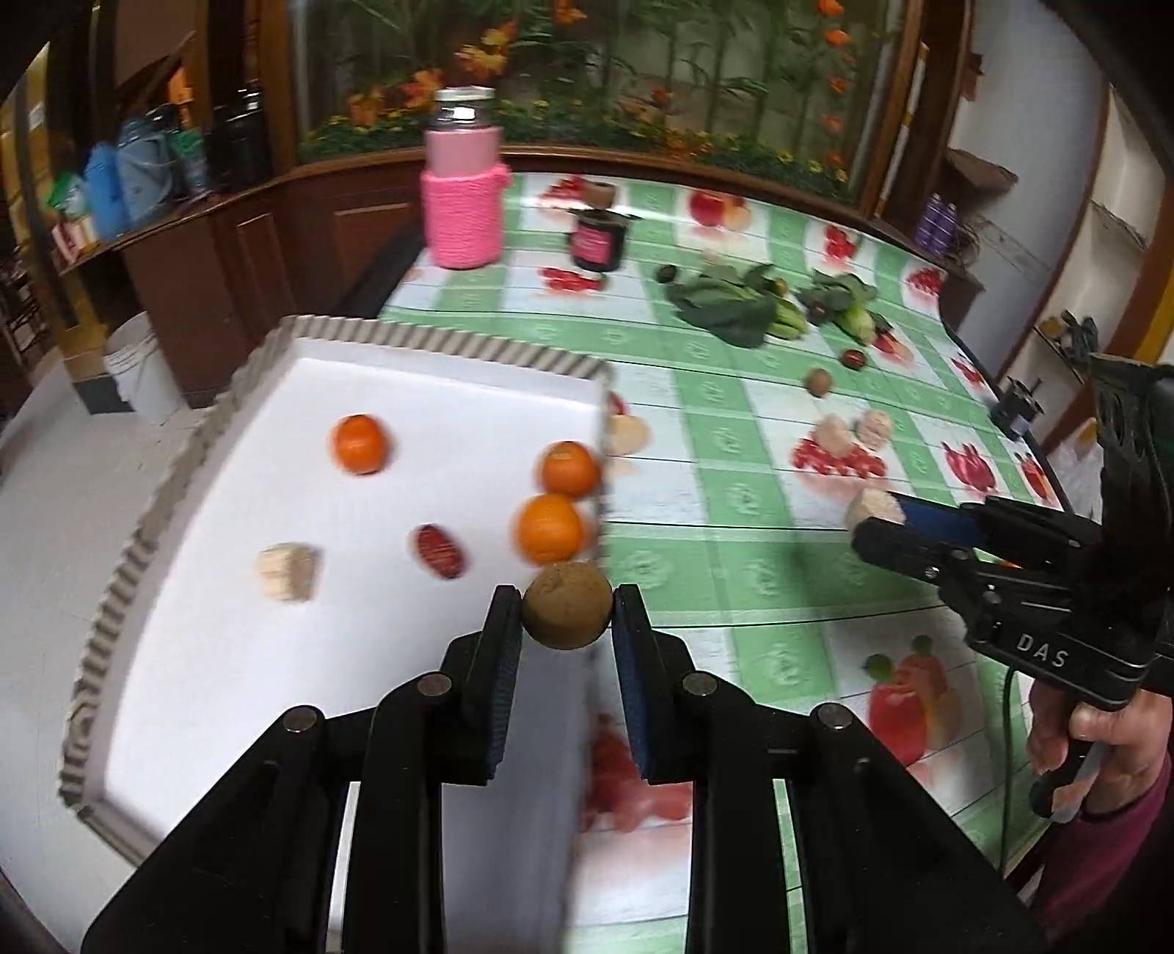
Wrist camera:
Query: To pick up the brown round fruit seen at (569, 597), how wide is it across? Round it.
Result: The width across the brown round fruit seen at (569, 597) works out to 2cm.
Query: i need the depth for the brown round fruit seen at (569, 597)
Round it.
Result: The brown round fruit seen at (569, 597) lies at roughly 11cm from the camera.
